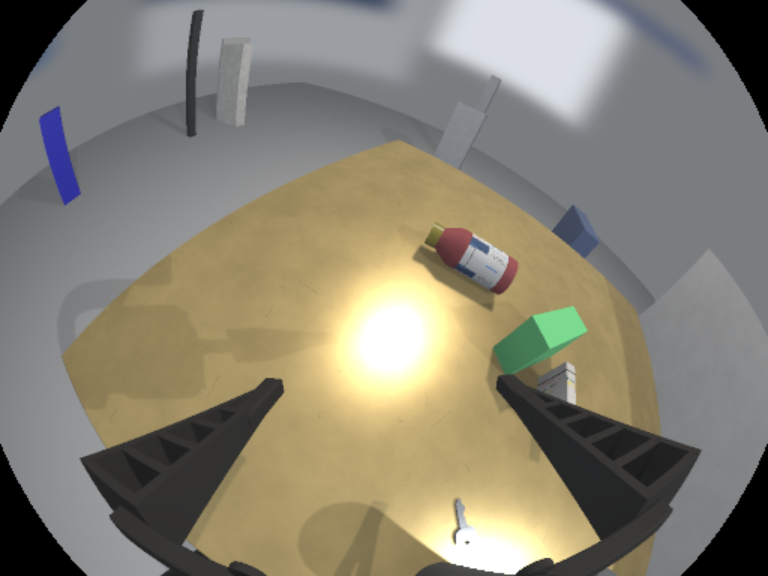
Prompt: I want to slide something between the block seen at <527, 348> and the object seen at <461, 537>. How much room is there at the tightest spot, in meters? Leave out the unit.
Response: 0.131

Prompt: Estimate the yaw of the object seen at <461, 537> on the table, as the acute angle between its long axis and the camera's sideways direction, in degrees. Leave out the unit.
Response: 82

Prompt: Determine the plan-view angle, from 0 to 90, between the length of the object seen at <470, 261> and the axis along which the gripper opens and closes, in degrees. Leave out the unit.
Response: 24

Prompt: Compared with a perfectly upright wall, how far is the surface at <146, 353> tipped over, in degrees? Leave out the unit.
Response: 90

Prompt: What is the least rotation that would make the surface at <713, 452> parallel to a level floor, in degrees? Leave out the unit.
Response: 90

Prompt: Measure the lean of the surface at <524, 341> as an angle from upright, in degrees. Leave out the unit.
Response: 0

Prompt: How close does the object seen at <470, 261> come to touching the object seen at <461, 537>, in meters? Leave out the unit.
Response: 0.226

